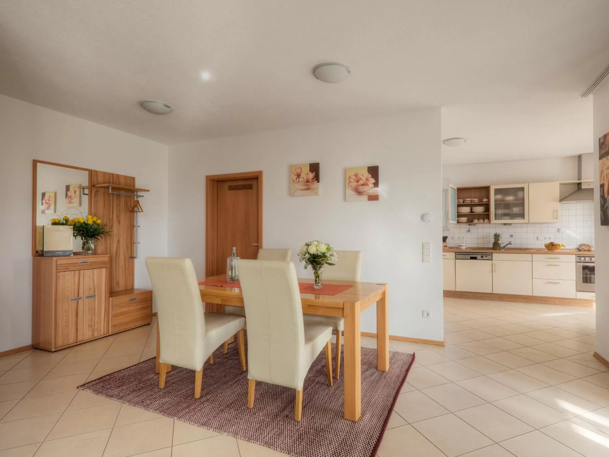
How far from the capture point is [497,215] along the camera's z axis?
5856 millimetres

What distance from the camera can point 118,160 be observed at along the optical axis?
14.5 ft

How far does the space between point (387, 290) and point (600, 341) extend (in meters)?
2.15

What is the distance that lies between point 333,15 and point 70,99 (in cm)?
287

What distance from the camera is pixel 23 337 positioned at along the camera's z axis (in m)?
3.44

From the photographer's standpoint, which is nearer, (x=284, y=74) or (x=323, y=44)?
(x=323, y=44)

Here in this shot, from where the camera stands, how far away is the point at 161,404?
2.27 metres

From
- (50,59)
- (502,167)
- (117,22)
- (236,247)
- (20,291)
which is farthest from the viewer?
(502,167)

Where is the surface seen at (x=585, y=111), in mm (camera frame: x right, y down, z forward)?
(3157, -1314, 3462)

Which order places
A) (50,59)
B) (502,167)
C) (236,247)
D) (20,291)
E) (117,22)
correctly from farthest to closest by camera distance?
(502,167), (236,247), (20,291), (50,59), (117,22)

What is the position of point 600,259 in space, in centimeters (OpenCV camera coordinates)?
(275, 29, 286)

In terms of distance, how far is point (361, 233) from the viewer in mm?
3820

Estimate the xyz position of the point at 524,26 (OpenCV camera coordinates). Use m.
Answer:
(1.46, -1.33, 2.06)

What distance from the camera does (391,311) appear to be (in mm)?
3661

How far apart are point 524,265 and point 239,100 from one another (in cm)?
523

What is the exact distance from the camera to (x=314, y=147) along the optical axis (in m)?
4.09

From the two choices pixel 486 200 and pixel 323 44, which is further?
pixel 486 200

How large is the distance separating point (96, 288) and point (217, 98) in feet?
8.08

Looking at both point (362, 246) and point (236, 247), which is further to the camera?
point (236, 247)

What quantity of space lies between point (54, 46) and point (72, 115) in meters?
1.69

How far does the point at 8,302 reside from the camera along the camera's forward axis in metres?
3.34

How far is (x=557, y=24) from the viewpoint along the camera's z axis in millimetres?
2031

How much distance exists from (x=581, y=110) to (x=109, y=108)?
521cm
